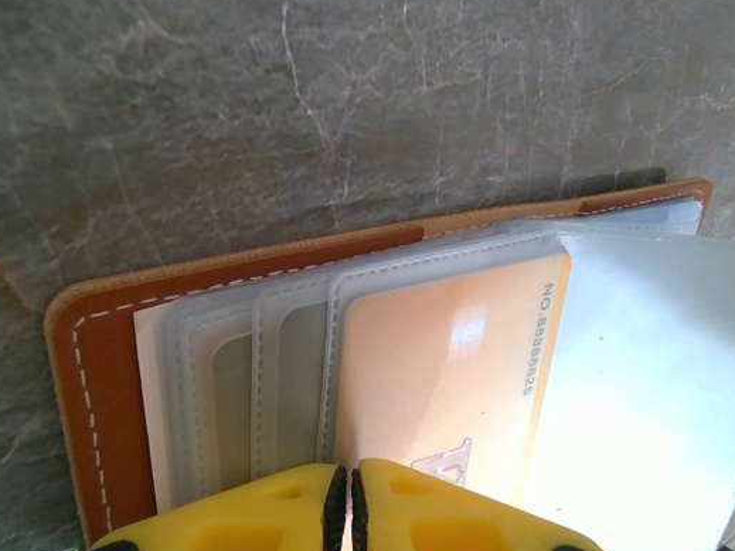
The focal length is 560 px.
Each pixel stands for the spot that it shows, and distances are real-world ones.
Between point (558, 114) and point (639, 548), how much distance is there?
95 mm

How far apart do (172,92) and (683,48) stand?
0.119 metres

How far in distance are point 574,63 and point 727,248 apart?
0.142ft

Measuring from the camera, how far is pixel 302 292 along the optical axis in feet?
0.257

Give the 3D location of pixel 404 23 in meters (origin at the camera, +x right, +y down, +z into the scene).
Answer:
(0.005, -0.036, 0.079)

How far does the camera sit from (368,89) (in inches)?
3.14

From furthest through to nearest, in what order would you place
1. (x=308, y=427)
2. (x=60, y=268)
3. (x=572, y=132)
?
(x=572, y=132), (x=308, y=427), (x=60, y=268)

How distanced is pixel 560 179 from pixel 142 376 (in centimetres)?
9.1

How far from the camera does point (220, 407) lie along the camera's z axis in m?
0.077

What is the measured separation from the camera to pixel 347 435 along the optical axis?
90 millimetres

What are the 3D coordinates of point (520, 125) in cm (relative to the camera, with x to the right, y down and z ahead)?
(2.8, -2.8, 10.4)

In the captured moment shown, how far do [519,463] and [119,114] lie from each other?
4.25 inches

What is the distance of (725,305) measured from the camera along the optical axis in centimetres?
10.2

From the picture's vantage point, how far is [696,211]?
15.2 centimetres

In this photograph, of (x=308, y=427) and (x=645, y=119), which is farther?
(x=645, y=119)

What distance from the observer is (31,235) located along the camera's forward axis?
0.194 ft

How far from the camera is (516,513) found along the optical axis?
2.77 inches

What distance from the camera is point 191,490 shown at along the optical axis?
7.9 cm

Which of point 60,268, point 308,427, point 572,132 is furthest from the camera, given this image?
point 572,132

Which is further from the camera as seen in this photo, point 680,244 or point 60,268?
point 680,244

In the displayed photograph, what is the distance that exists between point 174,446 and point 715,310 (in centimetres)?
9.5

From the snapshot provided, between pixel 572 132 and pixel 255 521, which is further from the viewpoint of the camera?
pixel 572 132

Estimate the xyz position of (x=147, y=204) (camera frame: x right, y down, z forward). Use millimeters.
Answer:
(-27, -9, 66)
